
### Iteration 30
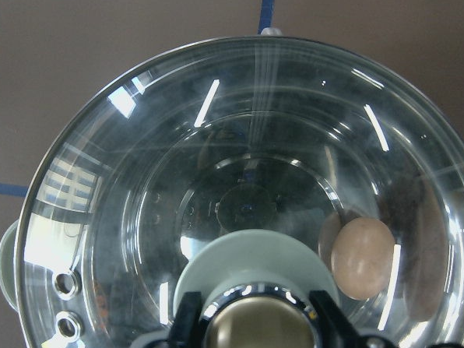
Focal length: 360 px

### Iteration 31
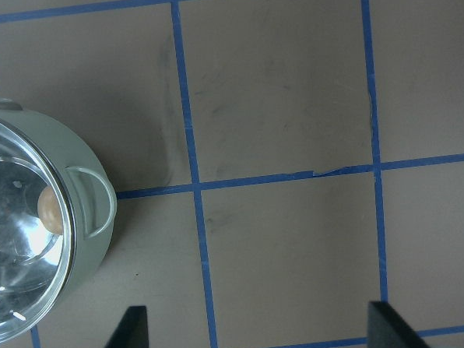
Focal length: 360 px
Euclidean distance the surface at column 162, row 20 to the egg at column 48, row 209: 10.3 inches
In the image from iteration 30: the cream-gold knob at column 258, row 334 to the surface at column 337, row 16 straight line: 10.7 inches
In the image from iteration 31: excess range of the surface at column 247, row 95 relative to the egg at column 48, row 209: 2.8 inches
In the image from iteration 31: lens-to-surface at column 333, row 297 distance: 19.2 inches
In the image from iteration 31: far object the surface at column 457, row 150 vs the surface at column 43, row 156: The surface at column 457, row 150
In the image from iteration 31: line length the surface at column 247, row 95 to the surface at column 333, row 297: 11.5 inches
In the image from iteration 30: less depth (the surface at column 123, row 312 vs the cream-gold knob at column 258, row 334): The cream-gold knob at column 258, row 334
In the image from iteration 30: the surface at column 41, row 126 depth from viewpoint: 12.5 inches
